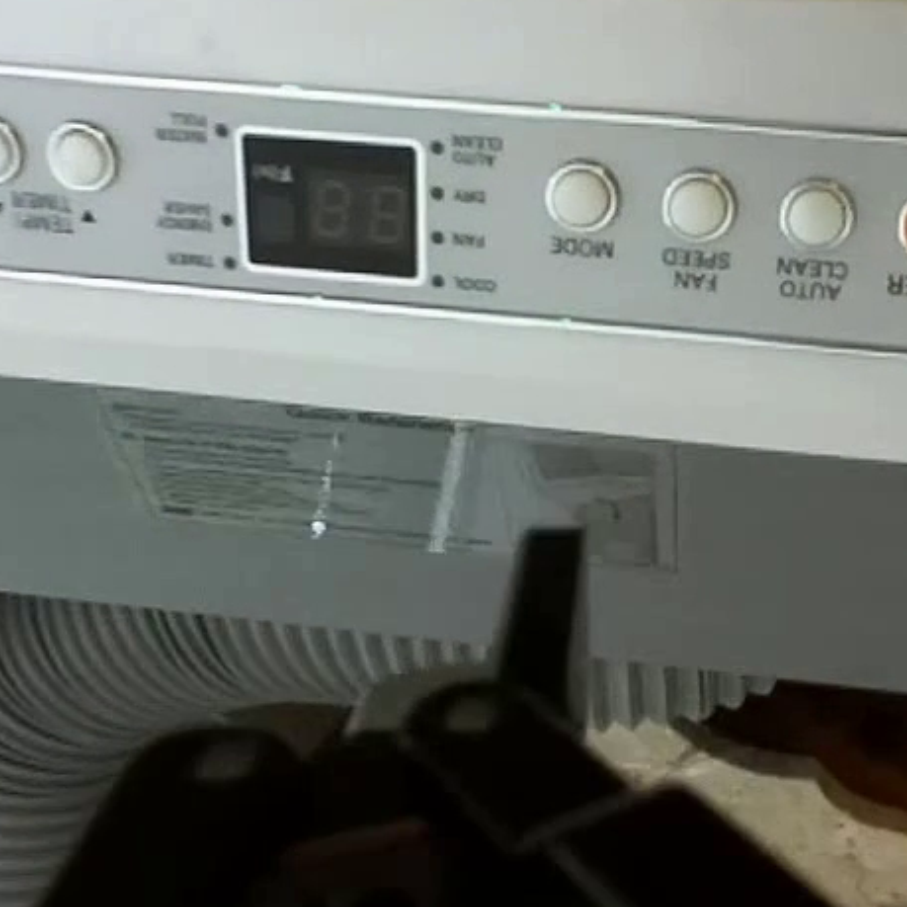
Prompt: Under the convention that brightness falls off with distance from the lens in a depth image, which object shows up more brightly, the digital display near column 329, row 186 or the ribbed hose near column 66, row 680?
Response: the digital display

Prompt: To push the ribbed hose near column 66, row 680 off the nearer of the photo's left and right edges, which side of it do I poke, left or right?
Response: right

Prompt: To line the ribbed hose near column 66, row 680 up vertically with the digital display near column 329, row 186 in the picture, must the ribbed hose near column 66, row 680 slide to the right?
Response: yes

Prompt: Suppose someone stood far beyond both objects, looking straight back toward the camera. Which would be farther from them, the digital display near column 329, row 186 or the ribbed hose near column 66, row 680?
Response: the digital display

